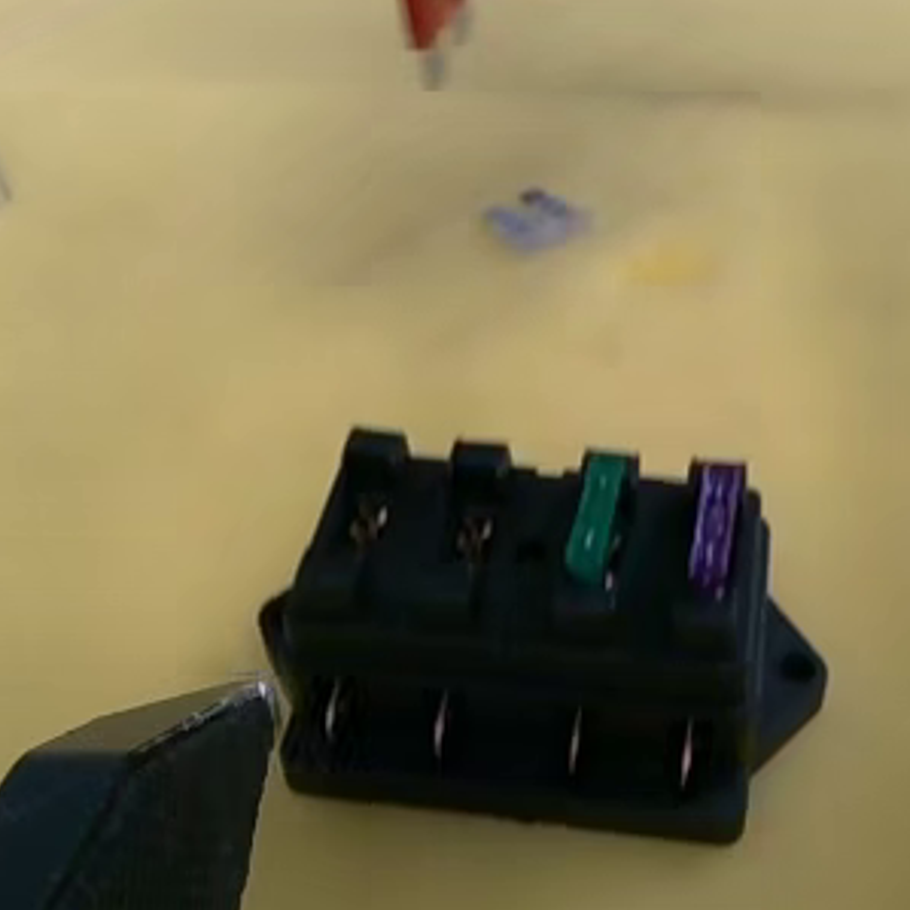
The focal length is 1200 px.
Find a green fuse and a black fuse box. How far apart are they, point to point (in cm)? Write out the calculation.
Green fuse: at (604, 476), depth: about 15.0 cm
Black fuse box: at (461, 655), depth: about 14.6 cm
Difference across the image: about 2.8 cm
Depth difference = 15.0 - 14.6 = 0.4 cm
Distance = sqrt(difference across the image^2 + depth difference^2) = sqrt(2.8^2 + 0.4^2) = 2.8 cm
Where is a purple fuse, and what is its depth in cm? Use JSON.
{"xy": [719, 491], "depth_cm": 14.6}
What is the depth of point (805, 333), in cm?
22.2
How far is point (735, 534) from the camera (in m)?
0.144
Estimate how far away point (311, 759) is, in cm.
15.8
